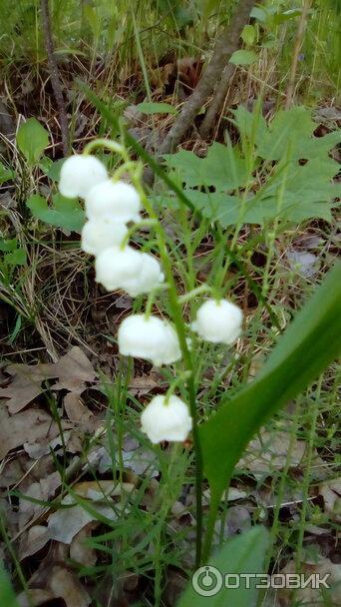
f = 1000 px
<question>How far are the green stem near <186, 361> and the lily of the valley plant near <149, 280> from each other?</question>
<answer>~2.4cm</answer>
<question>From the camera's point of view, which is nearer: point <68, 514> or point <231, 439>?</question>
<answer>It looks like point <231, 439> is nearer.</answer>
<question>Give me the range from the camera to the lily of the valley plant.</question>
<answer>About 24.4cm from the camera.</answer>
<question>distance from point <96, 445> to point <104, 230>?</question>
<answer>roughly 15.5cm</answer>
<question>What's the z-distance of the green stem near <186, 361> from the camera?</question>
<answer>Roughly 25.2cm from the viewpoint.</answer>
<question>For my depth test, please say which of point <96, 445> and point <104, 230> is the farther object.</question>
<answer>Point <96, 445>, I'd say.</answer>
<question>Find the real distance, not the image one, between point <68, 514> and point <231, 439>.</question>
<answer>My estimate is 9.9cm.</answer>
